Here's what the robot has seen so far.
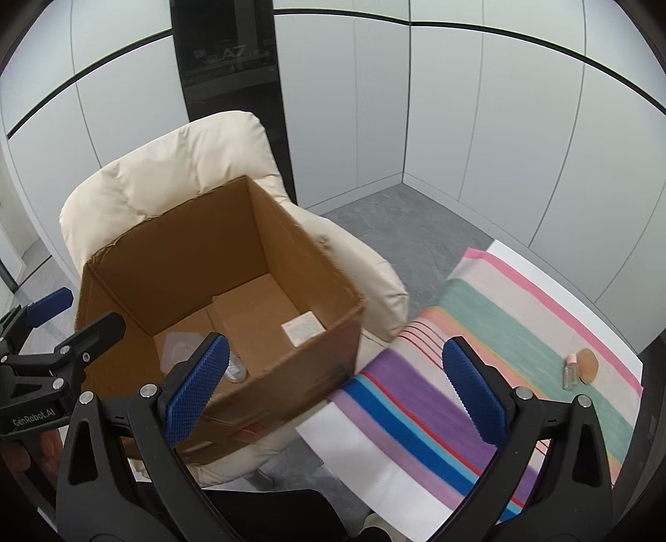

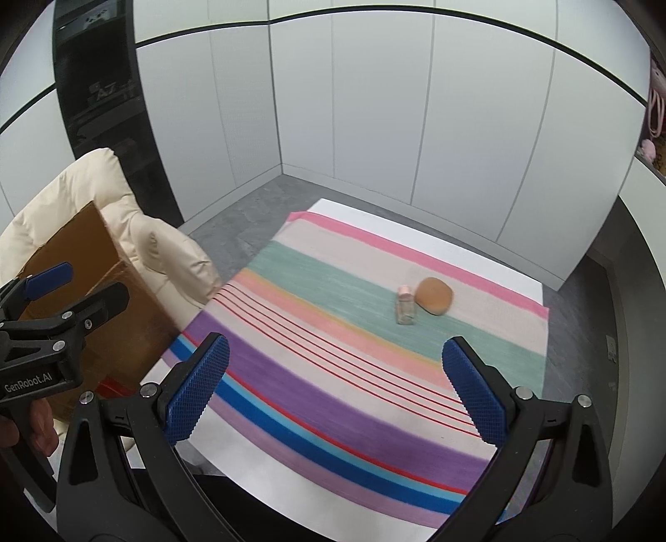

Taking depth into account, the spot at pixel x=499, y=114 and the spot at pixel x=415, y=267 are 0.78 m apart.
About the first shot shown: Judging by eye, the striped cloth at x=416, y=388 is 0.30 m from the camera.
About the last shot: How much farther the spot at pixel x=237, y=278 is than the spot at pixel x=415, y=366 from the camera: 0.11 m.
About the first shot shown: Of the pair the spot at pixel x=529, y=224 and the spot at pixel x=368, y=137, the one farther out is the spot at pixel x=368, y=137.
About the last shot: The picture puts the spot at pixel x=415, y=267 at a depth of 0.44 m.
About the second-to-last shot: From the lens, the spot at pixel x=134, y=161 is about 0.38 m away.
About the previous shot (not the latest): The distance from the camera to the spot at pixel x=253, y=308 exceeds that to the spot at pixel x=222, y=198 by 0.09 m.
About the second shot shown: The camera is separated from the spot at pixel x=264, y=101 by 1.23 m.
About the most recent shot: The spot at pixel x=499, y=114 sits 0.69 m from the camera.
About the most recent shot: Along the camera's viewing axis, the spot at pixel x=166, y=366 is 0.31 m out.
